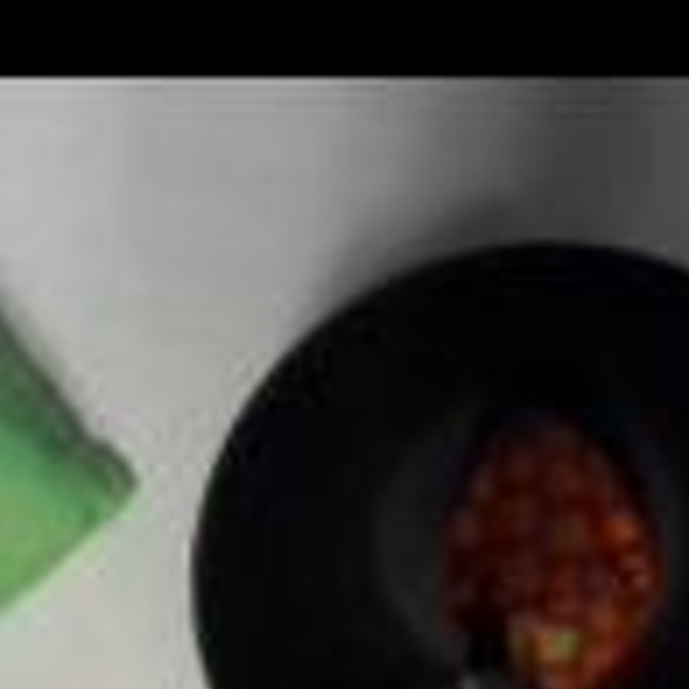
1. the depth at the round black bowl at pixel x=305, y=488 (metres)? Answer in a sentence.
In this image, the depth of the round black bowl at pixel x=305, y=488 is roughly 0.236 metres.
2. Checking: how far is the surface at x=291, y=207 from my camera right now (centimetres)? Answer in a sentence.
The distance from the camera to the surface at x=291, y=207 is 26.3 centimetres.
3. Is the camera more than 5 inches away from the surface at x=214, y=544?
yep
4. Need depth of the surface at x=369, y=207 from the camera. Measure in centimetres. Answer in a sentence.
The camera is separated from the surface at x=369, y=207 by 26.0 centimetres.
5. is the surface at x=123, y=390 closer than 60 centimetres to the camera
yep
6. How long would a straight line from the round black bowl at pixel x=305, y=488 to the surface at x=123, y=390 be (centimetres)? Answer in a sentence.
The round black bowl at pixel x=305, y=488 and the surface at x=123, y=390 are 7.0 centimetres apart.
